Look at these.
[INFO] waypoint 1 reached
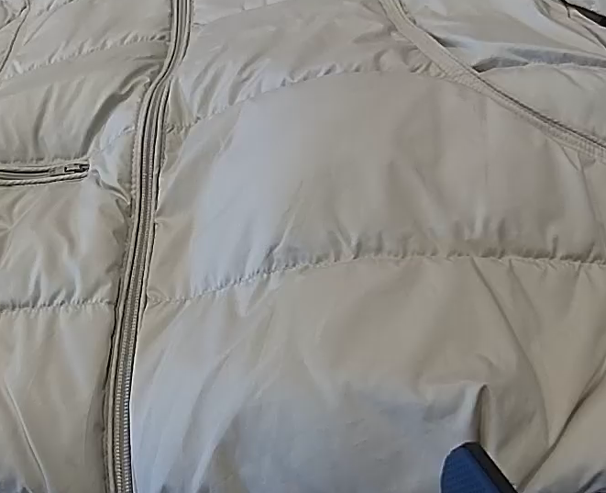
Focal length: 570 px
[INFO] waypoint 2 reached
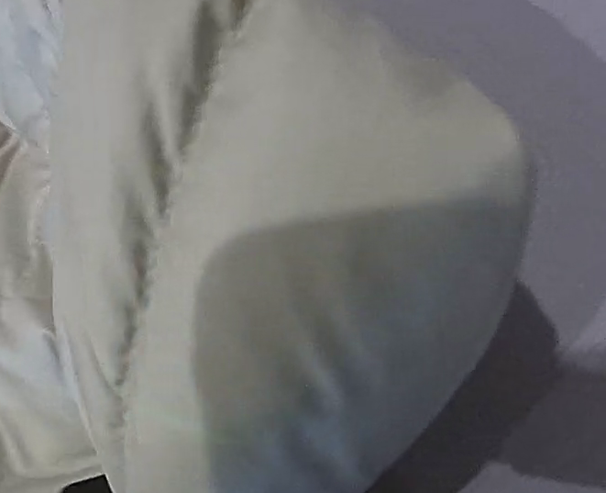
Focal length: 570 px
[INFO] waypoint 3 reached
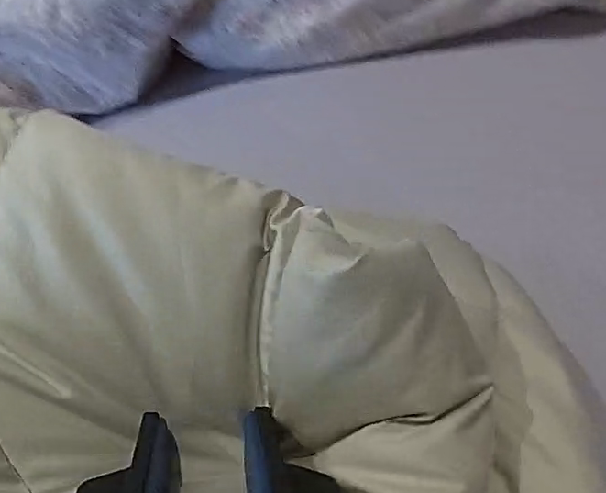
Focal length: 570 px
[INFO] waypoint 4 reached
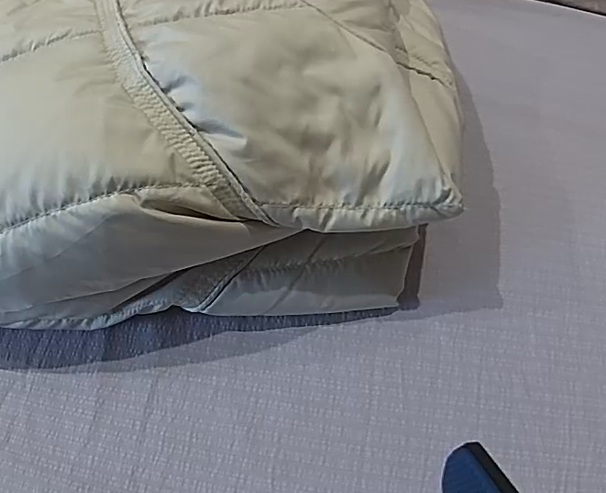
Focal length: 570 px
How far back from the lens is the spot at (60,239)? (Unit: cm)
20.9 cm
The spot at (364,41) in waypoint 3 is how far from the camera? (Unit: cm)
33.5 cm
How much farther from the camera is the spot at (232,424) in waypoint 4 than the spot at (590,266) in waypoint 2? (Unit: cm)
11.8 cm
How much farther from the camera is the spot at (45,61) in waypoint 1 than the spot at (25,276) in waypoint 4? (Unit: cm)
18.7 cm
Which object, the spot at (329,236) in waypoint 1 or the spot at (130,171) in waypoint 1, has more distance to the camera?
The spot at (130,171) in waypoint 1
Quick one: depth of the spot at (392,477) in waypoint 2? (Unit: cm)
14.6 cm
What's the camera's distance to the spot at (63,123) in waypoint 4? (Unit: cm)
21.0 cm
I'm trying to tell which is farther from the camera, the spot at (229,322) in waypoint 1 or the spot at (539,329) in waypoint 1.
The spot at (229,322) in waypoint 1
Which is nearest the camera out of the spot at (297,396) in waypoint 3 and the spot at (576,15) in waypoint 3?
The spot at (297,396) in waypoint 3
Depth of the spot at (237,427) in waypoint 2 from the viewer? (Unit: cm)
6.5 cm
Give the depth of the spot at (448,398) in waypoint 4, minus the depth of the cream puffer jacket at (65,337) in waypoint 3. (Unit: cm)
13.3 cm
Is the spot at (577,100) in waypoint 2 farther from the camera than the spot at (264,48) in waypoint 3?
No
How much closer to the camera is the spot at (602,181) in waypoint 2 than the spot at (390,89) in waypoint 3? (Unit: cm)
19.6 cm
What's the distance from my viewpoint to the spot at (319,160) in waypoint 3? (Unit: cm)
30.6 cm
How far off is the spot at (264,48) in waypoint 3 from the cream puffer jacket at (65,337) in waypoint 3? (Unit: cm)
26.5 cm
